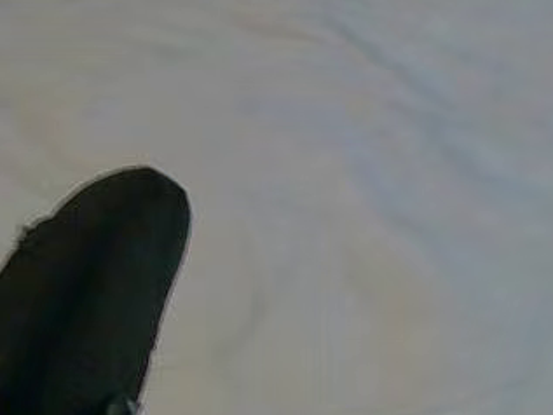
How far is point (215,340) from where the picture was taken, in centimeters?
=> 34.1 centimeters.
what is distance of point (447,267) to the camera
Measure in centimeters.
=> 33.5 centimeters.
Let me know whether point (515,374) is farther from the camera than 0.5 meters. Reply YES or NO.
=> NO.
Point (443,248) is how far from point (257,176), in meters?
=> 0.119 meters.
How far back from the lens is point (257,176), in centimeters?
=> 40.8 centimeters.
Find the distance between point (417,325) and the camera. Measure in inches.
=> 12.6 inches.
